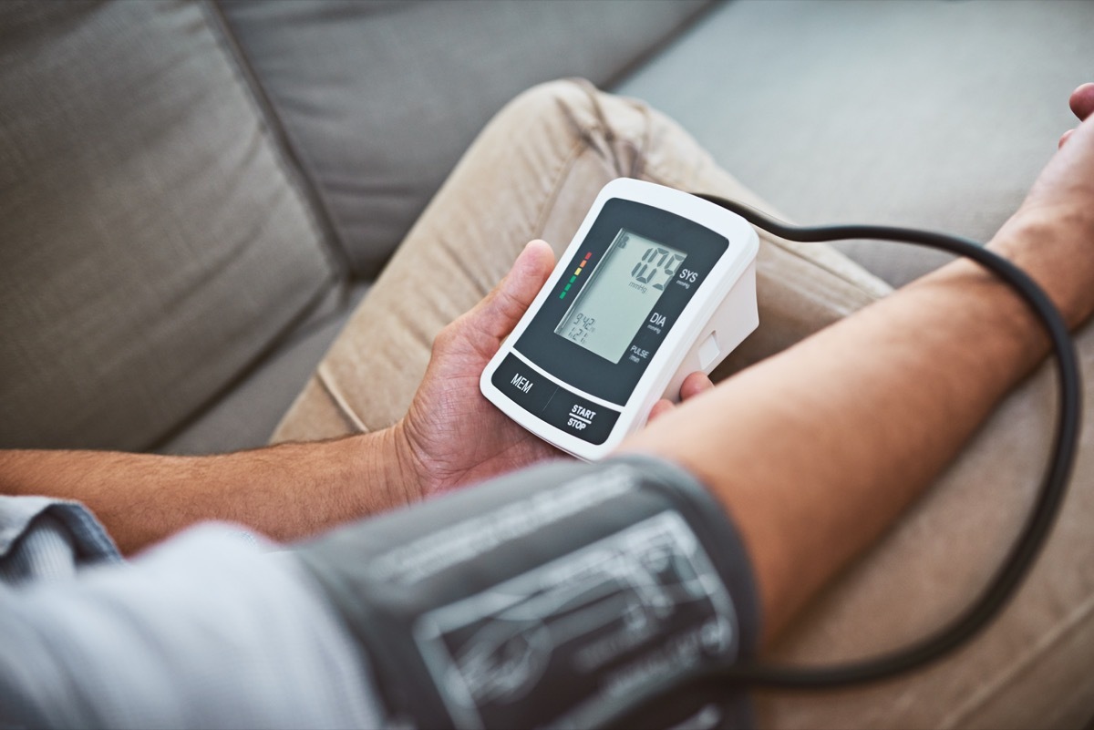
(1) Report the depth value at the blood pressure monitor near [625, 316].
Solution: 0.416 m
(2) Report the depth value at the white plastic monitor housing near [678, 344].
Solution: 0.395 m
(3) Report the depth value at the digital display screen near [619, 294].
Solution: 0.421 m
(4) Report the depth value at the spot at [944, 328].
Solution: 0.329 m
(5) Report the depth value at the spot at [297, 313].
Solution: 0.622 m
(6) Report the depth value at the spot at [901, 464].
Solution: 0.308 m
